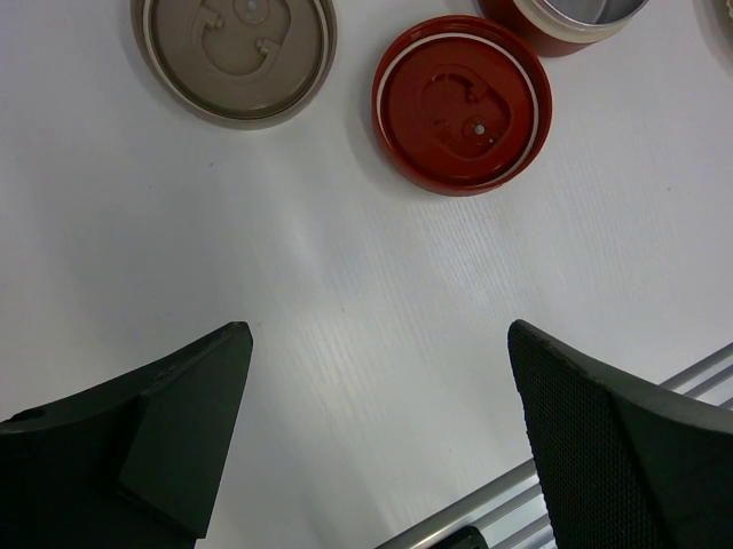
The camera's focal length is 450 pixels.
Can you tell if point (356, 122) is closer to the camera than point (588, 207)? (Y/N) Y
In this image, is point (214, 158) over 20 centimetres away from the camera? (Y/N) Y
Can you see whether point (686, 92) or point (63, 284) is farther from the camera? point (686, 92)
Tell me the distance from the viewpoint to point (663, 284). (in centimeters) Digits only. 37.3
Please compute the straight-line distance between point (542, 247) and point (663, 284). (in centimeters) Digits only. 12.3
